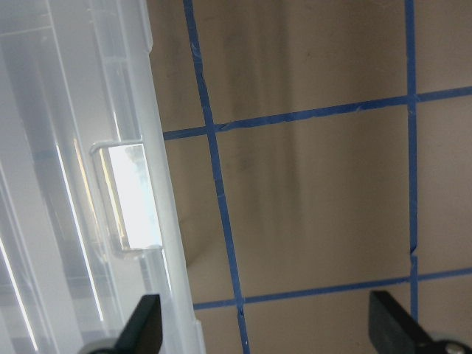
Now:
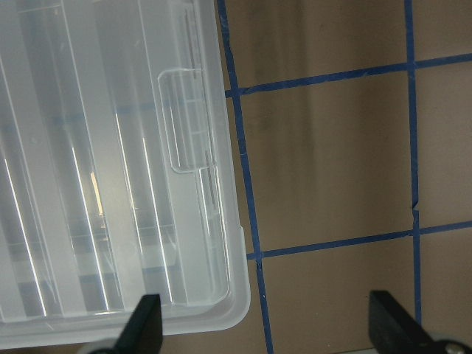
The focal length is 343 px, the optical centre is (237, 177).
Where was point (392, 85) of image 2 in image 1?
[389, 120]
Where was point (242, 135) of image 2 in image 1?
[219, 175]
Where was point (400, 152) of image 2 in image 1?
[398, 194]
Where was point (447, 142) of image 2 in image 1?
[451, 183]
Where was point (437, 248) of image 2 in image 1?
[437, 295]
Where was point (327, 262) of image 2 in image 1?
[315, 309]
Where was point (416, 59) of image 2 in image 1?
[418, 91]
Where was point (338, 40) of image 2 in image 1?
[327, 71]
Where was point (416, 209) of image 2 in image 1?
[414, 254]
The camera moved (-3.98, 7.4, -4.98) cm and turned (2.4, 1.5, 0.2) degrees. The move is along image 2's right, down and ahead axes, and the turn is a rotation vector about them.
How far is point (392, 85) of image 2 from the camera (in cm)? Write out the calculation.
Match in image 1: (389, 120)
Lens distortion: small
With the camera's turn undone = (389, 120) rotated by (-2.4, -1.5, -0.2) degrees = (377, 135)
Disparity in y = 135 - 85 = 50 px
Pixels from centre = 135 - 177 = -42 px
Depth = (focal length · move down - pixels from centre · move ahead) / disparity = (343 · 7.4 - (-42) · (-4.98)) / 50 = (2538.2 - 209.16) / 50 = 2329.04 / 50 = 46.6 cm
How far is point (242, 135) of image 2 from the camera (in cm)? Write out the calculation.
Match in image 1: (219, 175)
Lens distortion: small
With the camera's turn undone = (219, 175) rotated by (-2.4, -1.5, -0.2) degrees = (210, 189)
Disparity in y = 189 - 135 = 54 px
Pixels from centre = 189 - 177 = 12 px
Depth = (focal length · move down - pixels from centre · move ahead) / disparity = (343 · 7.4 - 12 · (-4.98)) / 54 = (2538.2 - (-59.76)) / 54 = 2597.96 / 54 = 48.1 cm
